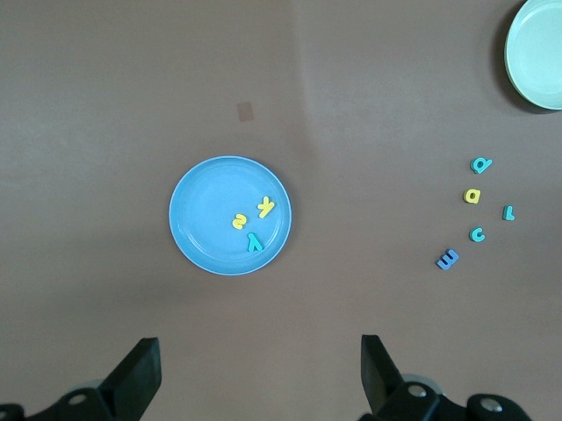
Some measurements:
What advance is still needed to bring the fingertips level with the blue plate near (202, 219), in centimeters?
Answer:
Around 41.0 cm forward.
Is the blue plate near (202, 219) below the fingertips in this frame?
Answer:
No.
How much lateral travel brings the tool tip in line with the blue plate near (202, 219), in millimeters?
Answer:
Around 127 mm left.
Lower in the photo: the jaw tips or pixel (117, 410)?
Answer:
In the photo, pixel (117, 410) appears lower than the jaw tips.
